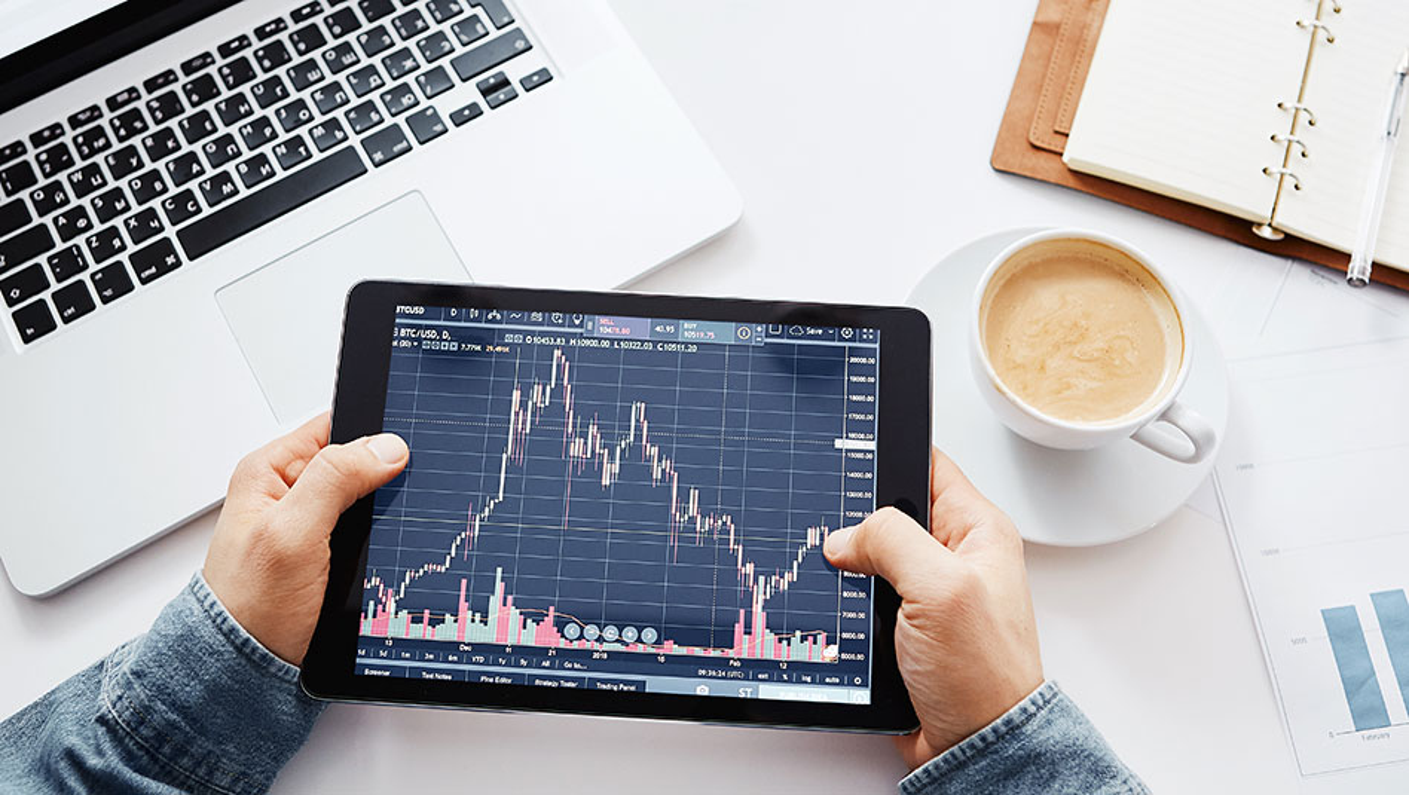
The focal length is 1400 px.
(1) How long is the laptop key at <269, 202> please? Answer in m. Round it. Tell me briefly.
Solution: A ruler laid along the laptop key at <269, 202> would read about 0.09 m.
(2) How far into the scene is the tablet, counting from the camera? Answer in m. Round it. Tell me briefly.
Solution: From the viewpoint of this photo, the tablet is 0.57 m away.
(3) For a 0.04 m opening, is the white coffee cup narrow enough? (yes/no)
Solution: no
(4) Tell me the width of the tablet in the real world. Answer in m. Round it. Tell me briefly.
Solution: Side to side, the width of the tablet is about 0.24 m.
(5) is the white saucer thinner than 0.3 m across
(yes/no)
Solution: yes
